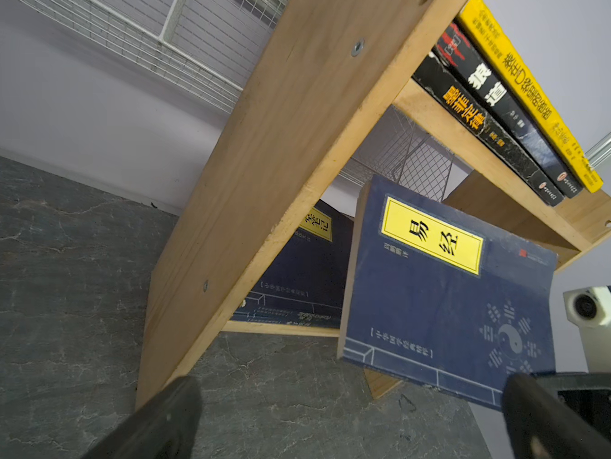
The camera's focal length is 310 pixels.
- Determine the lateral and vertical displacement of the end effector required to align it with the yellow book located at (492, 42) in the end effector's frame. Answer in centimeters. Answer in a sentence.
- To center the yellow book located at (492, 42) on the tool axis, the gripper moves 8 cm right and 9 cm up.
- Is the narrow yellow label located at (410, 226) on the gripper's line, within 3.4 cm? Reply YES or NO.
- NO
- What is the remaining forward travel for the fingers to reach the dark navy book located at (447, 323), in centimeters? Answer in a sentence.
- For the fingertips to be even with the dark navy book located at (447, 323), the arm must advance 11 cm.
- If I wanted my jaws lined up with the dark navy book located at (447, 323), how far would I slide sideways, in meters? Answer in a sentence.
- The side-to-side move that centers the gripper on the dark navy book located at (447, 323) is 0.08 m right.
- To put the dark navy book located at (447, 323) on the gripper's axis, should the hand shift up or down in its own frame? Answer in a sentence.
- In gripper coordinates, pointing straight at the dark navy book located at (447, 323) requires the gripper to move down.
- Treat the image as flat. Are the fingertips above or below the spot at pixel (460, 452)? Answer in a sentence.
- In the image, the fingertips are above the spot at pixel (460, 452).
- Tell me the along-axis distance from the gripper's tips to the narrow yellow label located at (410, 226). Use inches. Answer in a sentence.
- The approach-axis offset between the TCP and the narrow yellow label located at (410, 226) is 6 in.
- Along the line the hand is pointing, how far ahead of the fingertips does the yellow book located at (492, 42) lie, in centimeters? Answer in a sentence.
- Along where the gripper points, the separation between its tips and the yellow book located at (492, 42) is 11 cm.
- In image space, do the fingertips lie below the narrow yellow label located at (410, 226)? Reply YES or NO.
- YES.
